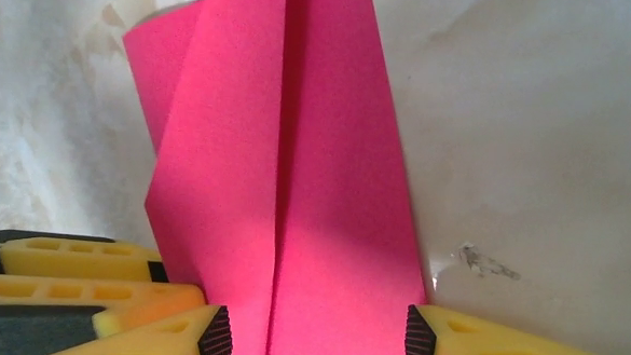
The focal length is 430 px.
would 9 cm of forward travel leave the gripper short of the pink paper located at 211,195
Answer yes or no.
No.
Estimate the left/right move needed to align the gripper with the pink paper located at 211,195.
Left 1.2 in.
